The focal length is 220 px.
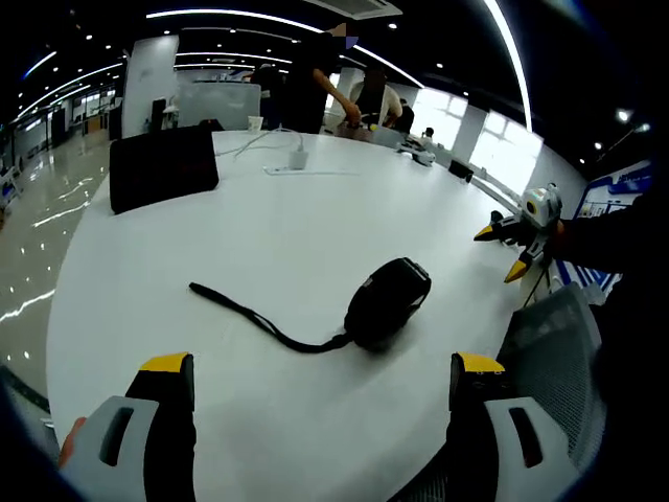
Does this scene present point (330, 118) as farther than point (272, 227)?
Yes

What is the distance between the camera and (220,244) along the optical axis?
28.2 cm

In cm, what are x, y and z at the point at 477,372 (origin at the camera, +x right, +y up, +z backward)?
(6.9, -5.5, -7.6)

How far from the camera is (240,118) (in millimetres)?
938

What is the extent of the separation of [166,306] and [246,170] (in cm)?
41.5

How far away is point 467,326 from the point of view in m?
0.28

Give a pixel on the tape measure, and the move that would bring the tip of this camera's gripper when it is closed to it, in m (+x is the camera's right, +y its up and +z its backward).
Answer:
(387, 304), offset (0.045, 0.016, -0.066)

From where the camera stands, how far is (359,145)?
1199mm

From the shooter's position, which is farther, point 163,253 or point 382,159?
point 382,159

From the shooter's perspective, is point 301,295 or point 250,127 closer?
point 301,295

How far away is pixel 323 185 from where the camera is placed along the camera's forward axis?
53.4 centimetres

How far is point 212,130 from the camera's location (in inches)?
33.22

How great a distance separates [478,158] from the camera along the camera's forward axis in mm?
3923

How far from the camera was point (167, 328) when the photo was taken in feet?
0.55

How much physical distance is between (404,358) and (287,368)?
4.99 inches

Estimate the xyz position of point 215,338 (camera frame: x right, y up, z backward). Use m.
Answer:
(-0.110, -0.080, -0.181)

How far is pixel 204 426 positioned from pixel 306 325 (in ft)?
0.48

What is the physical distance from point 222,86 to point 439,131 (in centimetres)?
544.6
